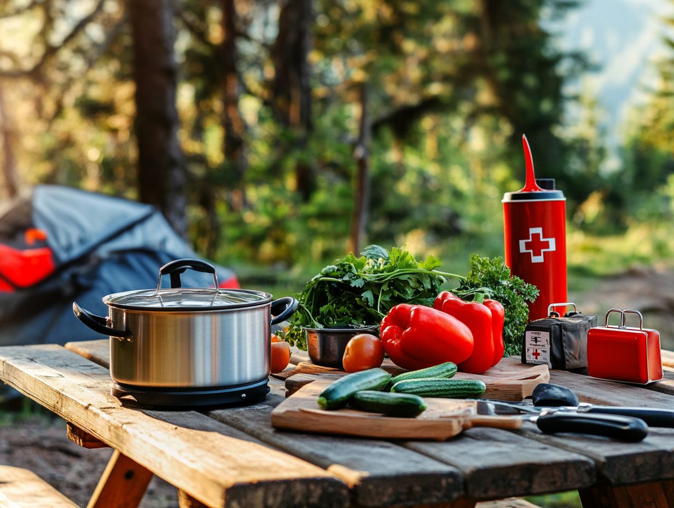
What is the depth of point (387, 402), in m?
1.648
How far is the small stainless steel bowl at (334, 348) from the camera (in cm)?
222.3
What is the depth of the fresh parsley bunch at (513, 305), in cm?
239.5
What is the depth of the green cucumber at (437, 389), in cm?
183.9
